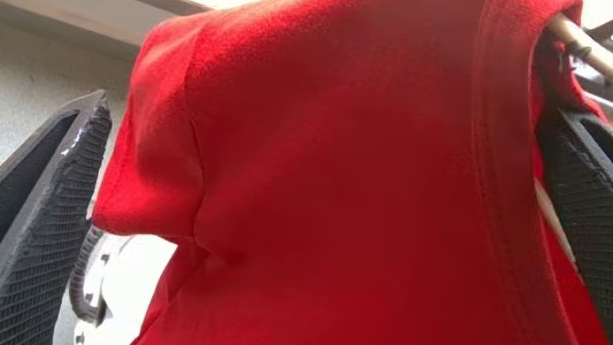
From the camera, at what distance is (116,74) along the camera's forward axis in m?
0.870

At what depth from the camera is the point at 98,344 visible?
55.6cm

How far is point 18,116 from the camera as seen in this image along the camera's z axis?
0.799m

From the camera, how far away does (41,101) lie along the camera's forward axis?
81.5 cm

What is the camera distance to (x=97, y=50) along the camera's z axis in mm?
843

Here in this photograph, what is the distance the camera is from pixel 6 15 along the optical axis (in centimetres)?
76.8
